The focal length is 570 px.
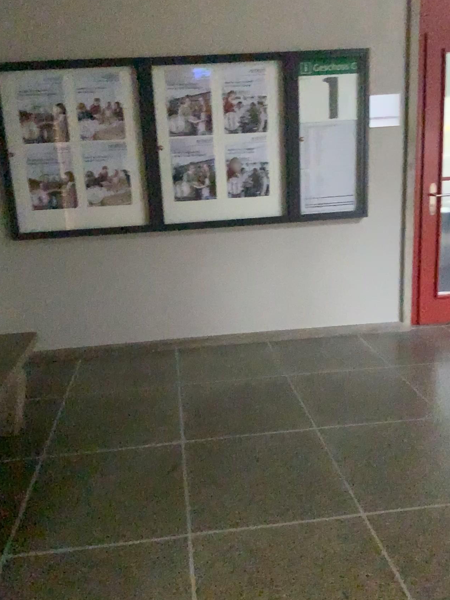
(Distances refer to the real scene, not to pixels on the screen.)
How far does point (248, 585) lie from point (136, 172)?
2.70 meters

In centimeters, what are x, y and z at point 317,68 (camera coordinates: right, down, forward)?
(63, -156, 375)

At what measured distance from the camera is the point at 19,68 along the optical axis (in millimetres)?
3570

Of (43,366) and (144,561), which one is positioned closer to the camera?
(144,561)

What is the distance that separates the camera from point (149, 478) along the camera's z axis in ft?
8.27

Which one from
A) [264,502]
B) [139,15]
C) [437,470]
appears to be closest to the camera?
[264,502]

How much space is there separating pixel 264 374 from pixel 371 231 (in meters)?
1.37

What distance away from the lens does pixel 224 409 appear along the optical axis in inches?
124

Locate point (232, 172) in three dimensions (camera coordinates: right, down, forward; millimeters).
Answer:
(52, -882, 3881)

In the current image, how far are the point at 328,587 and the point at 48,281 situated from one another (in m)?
2.81

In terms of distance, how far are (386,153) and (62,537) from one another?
316 cm

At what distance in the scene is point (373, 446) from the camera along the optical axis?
2.69 meters

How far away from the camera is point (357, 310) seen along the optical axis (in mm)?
4247

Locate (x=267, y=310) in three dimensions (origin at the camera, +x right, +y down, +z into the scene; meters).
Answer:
(0.31, 0.08, 4.18)

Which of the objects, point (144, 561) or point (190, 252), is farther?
point (190, 252)

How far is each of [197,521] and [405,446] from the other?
1064 mm

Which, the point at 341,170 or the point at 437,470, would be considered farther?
the point at 341,170

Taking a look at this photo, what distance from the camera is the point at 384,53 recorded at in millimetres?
3763

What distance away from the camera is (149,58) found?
11.9 ft

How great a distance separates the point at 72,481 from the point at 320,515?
1082 millimetres

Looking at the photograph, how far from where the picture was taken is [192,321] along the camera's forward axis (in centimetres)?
414

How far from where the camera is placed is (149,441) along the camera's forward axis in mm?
2835

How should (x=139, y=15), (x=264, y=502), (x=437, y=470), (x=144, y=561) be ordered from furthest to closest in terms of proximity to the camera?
(x=139, y=15), (x=437, y=470), (x=264, y=502), (x=144, y=561)
